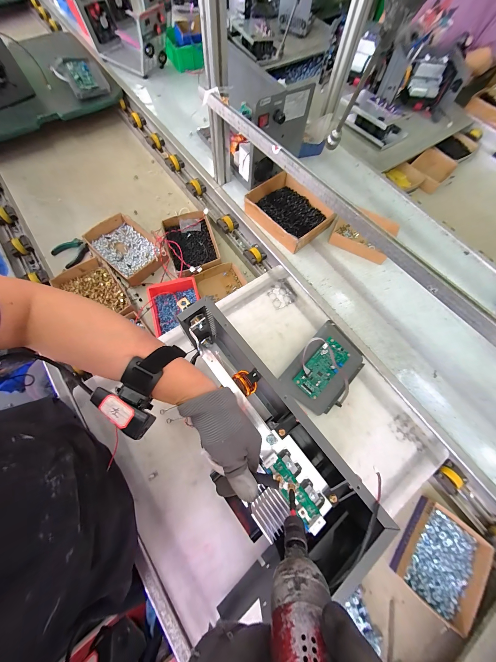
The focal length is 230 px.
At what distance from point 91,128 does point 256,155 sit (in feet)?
2.65

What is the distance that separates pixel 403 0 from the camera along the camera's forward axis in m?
0.22

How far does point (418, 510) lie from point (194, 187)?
3.641 feet

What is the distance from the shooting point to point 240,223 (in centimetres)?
74.4

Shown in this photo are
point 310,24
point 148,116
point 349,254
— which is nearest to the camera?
point 349,254

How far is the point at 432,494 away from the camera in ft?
1.77

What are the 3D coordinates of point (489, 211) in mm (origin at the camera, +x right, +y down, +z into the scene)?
(970, -481, 928)

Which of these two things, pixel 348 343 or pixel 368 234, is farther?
pixel 348 343

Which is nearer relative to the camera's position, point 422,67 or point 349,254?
point 349,254

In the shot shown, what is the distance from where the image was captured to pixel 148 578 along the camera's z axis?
41.2 cm

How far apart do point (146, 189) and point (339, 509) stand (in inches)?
42.53

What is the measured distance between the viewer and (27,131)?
0.83 meters

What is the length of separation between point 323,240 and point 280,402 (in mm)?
499

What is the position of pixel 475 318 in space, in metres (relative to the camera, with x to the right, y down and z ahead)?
(0.311, -0.017, 0.316)

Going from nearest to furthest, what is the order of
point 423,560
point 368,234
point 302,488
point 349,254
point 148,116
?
point 302,488 → point 368,234 → point 423,560 → point 349,254 → point 148,116

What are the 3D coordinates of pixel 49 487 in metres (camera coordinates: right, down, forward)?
(-0.179, 0.141, 0.208)

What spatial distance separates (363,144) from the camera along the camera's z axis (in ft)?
2.92

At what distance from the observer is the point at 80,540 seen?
23.3 centimetres

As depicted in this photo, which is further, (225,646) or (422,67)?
(422,67)

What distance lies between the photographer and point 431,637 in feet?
1.54

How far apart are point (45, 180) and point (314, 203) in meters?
0.95

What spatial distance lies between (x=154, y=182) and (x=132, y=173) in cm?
10.4

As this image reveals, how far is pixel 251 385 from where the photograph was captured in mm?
438
